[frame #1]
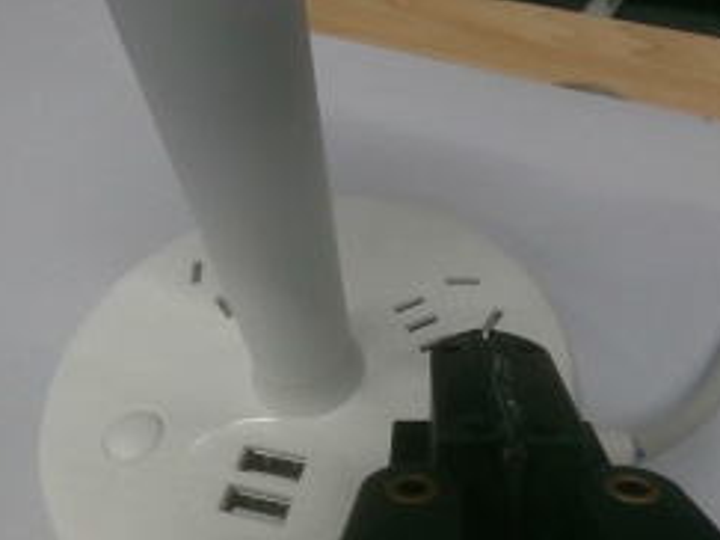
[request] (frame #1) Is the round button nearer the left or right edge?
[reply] left
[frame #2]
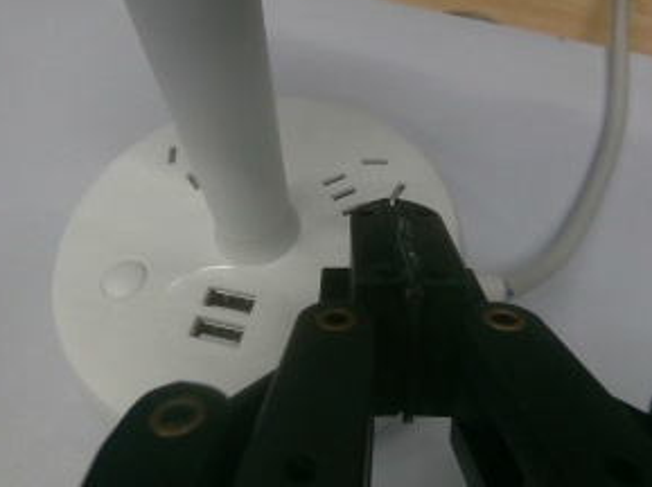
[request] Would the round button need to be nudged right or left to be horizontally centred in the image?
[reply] right
